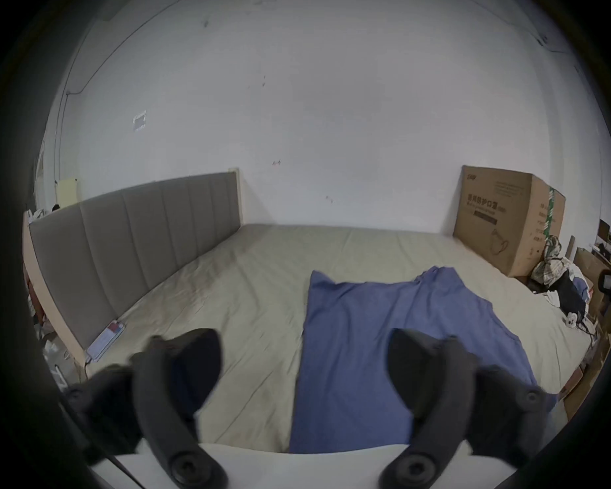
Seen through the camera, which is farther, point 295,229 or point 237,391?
point 295,229

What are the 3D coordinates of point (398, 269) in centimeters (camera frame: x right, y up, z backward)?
(35.5, -9.4, -65.3)

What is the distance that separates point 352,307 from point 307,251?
37.4 centimetres

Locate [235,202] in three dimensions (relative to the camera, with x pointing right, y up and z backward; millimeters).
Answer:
(-439, 261, -1100)

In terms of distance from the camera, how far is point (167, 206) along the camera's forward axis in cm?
56.7

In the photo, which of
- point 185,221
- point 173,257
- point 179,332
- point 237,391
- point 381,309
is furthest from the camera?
point 185,221

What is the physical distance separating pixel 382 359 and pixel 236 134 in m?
1.34

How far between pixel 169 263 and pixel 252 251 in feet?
1.17

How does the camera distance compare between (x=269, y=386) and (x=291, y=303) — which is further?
(x=291, y=303)

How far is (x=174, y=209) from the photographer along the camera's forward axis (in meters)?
0.60

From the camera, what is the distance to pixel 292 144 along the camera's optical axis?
103.1 centimetres

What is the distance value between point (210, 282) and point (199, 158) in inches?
40.28

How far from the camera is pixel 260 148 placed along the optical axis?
1059 mm

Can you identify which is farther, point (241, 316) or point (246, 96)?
point (246, 96)

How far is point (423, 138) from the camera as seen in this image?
2.925 ft

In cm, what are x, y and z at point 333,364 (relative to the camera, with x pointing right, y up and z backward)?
(5.5, -23.3, -31.4)

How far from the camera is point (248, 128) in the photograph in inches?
39.88

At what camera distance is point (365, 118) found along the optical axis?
2.978 feet

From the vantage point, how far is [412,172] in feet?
3.25

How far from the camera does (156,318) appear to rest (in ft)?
1.26

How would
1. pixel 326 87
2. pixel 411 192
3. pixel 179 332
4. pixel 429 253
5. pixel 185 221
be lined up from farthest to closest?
pixel 411 192 → pixel 326 87 → pixel 429 253 → pixel 185 221 → pixel 179 332

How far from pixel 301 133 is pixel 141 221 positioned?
37.58 inches

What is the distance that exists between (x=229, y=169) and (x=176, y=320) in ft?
3.38
